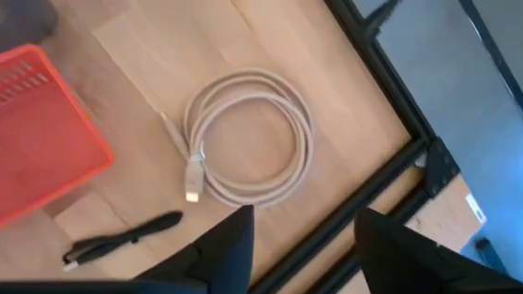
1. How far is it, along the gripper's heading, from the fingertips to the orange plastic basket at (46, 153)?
179 mm
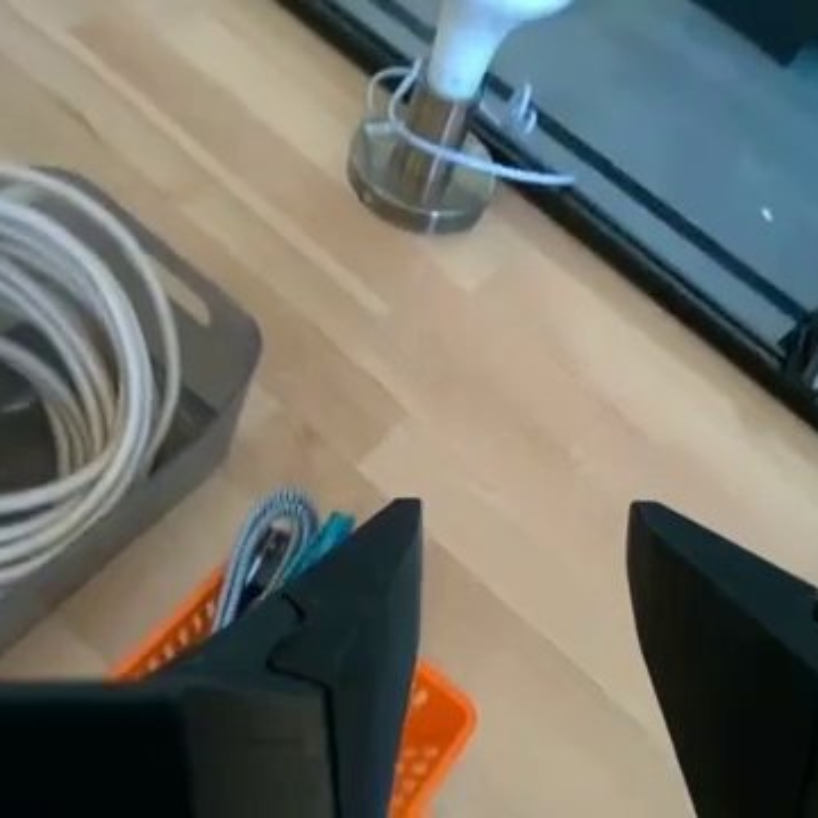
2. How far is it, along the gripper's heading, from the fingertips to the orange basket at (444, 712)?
124 mm
